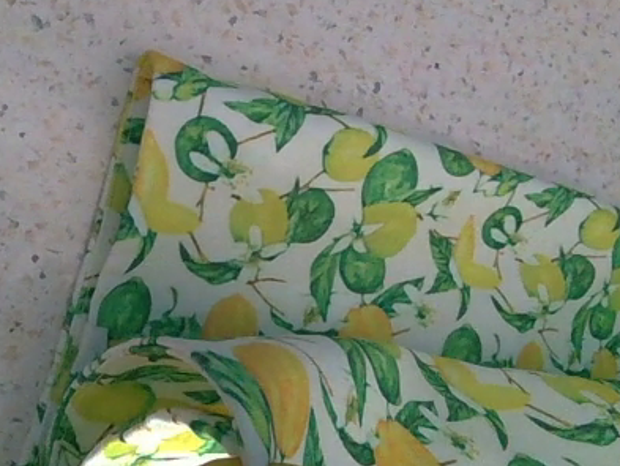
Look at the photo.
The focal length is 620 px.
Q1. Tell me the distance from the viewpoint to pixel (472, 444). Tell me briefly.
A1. From the viewpoint of this photo, pixel (472, 444) is 17.9 cm away.

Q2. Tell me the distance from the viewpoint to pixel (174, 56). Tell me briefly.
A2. From the viewpoint of this photo, pixel (174, 56) is 19.0 cm away.

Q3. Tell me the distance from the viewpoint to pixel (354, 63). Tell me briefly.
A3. From the viewpoint of this photo, pixel (354, 63) is 22.4 cm away.

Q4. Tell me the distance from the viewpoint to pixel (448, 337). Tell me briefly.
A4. From the viewpoint of this photo, pixel (448, 337) is 24.1 cm away.

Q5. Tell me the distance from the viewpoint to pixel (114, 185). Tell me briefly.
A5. From the viewpoint of this photo, pixel (114, 185) is 17.8 cm away.

